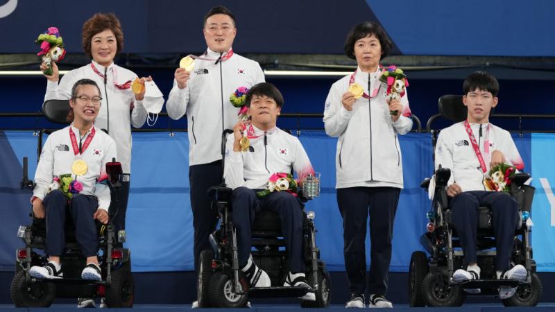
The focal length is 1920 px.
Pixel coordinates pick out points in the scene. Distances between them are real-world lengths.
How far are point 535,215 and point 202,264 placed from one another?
4429 millimetres

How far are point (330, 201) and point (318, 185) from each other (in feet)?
10.6

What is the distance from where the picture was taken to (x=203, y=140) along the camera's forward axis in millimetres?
12367

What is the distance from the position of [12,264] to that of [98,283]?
343 cm

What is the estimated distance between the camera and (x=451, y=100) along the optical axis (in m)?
13.1

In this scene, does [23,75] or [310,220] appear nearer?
[310,220]

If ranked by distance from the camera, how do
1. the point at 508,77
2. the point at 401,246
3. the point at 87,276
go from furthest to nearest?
the point at 508,77 > the point at 401,246 > the point at 87,276

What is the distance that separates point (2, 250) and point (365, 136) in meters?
3.76

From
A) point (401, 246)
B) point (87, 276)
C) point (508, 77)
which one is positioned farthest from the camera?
point (508, 77)

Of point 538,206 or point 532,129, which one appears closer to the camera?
point 538,206

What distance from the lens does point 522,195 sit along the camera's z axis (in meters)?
12.0

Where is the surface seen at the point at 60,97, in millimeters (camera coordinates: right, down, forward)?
(-1441, -388, 12742)

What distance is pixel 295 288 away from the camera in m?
11.1

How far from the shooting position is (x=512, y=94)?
19281 mm

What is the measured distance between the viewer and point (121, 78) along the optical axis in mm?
12680

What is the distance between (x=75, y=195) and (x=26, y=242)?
0.41 metres

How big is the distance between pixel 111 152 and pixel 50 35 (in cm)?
100

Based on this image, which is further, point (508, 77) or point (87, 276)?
point (508, 77)

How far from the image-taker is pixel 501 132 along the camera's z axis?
42.0ft

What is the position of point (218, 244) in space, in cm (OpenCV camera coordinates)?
(-35, 52, 1136)

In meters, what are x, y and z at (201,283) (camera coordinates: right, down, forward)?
(-0.45, 0.76, 11.40)

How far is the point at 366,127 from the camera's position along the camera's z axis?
1223 centimetres

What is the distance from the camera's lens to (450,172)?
39.0 feet
